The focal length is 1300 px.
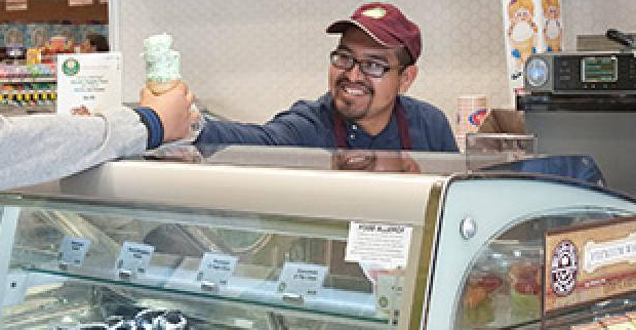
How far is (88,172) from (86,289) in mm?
356

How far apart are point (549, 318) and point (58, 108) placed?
3.75ft

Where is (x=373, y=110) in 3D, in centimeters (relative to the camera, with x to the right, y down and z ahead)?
(14, -14, 332)

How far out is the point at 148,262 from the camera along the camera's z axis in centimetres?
225

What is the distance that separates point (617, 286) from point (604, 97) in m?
2.27

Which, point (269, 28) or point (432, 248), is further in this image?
point (269, 28)

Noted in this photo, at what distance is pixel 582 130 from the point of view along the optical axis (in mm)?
3987

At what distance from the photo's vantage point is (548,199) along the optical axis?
1.74 m

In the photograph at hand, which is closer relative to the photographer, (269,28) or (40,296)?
(40,296)

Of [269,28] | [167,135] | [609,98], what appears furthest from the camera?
[269,28]

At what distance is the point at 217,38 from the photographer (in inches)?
228

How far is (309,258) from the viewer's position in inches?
78.5

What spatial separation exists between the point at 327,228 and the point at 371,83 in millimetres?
1510

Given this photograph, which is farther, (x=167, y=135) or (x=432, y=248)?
(x=167, y=135)

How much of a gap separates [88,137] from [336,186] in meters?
0.40

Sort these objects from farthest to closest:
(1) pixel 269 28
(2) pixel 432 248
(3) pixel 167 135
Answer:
(1) pixel 269 28
(3) pixel 167 135
(2) pixel 432 248

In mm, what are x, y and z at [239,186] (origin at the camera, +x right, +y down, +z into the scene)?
(-113, 30, 1869)

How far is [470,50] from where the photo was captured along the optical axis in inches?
196

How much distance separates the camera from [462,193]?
162 cm

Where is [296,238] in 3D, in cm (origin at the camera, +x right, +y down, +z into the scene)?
(-3, 11, 197)

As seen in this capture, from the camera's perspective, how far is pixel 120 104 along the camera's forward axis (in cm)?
236

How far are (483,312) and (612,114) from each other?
234 cm

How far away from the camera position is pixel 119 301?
237cm
